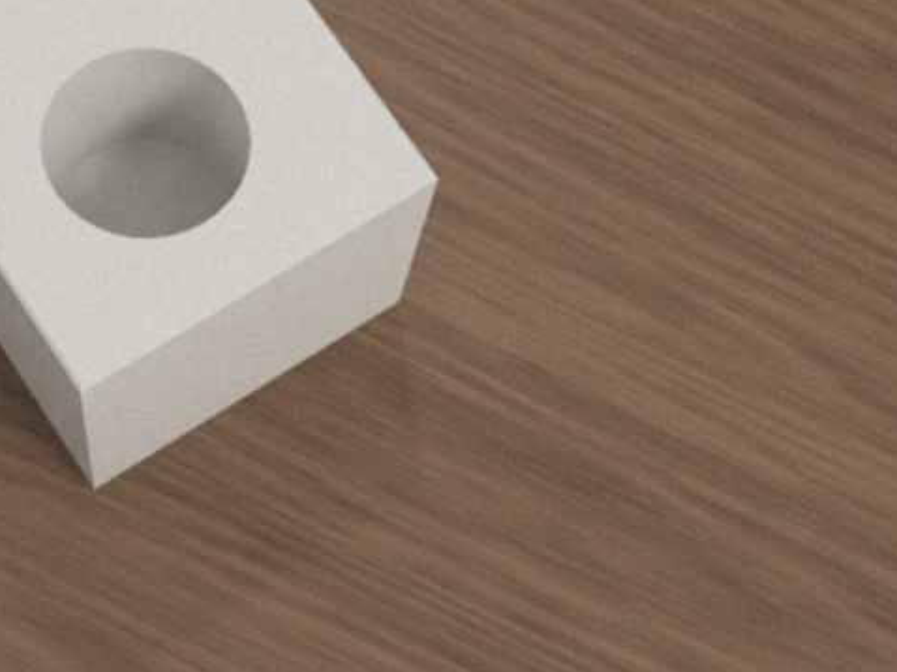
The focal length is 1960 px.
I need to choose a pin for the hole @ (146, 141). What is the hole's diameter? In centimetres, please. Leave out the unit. 2.4
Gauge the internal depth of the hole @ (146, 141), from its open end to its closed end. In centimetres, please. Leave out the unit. 2.6
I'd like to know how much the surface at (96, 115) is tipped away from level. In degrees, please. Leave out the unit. 90
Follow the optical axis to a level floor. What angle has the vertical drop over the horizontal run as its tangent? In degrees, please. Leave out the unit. 70
